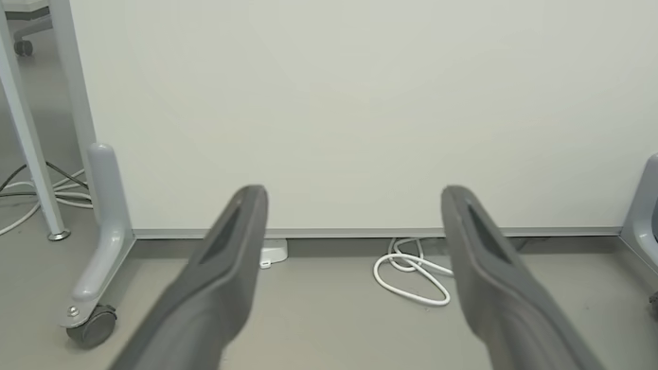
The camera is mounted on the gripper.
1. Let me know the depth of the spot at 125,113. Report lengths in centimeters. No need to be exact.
73 centimeters
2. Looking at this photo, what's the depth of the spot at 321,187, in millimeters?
800 millimeters
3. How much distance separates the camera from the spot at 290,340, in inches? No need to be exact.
29 inches
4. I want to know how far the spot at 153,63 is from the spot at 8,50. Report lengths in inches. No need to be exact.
12 inches
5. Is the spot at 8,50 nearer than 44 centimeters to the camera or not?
No
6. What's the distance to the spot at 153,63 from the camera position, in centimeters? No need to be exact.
69 centimeters
